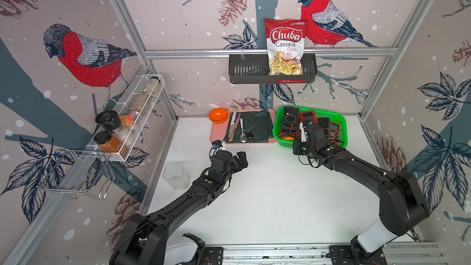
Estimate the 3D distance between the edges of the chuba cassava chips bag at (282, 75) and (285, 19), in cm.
22.6
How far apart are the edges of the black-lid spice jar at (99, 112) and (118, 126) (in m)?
0.08
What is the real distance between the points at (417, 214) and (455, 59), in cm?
57.5
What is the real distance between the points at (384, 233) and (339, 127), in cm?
62.0
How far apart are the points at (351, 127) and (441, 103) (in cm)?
47.8
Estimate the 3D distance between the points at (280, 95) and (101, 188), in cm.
93.8
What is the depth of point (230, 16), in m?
0.85
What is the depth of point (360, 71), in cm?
107.8
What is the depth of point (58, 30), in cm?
57.7
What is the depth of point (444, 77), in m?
0.72
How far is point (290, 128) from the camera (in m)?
0.99
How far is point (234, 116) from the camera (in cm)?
121.1
